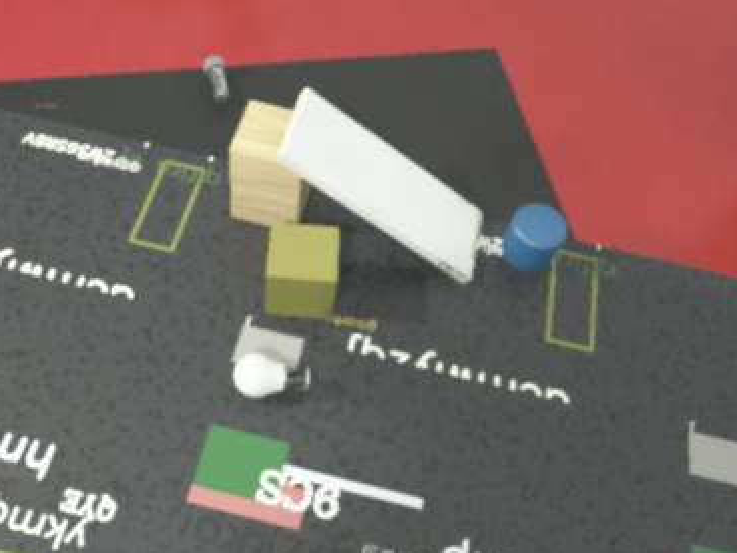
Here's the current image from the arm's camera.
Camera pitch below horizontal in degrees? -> 56
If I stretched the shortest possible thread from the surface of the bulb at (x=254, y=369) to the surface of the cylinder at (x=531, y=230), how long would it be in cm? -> 15.5
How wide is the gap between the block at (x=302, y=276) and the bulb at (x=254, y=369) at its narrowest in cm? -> 3.4
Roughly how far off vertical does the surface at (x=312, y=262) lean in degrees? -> 90
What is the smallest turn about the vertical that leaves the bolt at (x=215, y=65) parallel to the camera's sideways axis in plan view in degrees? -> 75
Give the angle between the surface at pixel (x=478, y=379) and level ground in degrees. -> 0
